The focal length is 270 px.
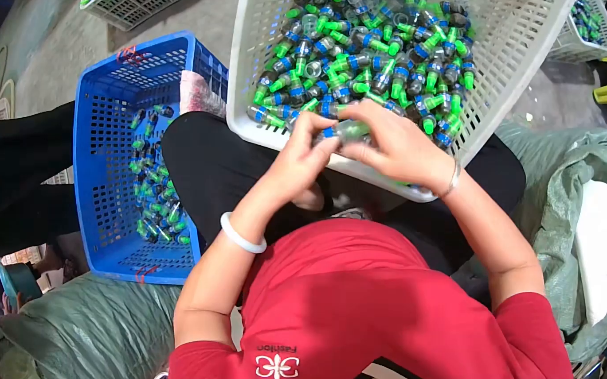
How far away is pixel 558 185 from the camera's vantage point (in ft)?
0.980

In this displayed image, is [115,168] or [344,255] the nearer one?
[344,255]

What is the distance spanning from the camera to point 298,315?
0.809 ft

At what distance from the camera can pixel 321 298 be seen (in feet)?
0.853

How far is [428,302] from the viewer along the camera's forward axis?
23.5 centimetres

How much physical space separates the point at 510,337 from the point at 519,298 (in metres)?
0.071

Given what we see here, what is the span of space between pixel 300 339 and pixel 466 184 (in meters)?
0.263

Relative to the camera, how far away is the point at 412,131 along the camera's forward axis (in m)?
0.300

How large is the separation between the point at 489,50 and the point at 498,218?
33.9 cm

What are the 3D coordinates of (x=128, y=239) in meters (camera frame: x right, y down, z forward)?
(-0.617, 0.156, 0.802)

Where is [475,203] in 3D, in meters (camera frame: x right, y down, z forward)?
(0.215, 0.013, 0.294)

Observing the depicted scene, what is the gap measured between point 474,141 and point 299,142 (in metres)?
0.292

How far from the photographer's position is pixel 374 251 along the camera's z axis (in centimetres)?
35.6

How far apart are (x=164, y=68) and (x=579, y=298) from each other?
1.200 metres

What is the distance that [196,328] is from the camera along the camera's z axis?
305mm

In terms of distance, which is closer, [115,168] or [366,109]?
[366,109]

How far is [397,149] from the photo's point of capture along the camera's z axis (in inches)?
11.80

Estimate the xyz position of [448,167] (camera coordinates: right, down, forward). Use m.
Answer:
(0.173, -0.030, 0.296)

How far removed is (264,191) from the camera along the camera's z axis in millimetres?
330

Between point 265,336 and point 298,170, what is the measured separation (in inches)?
7.33
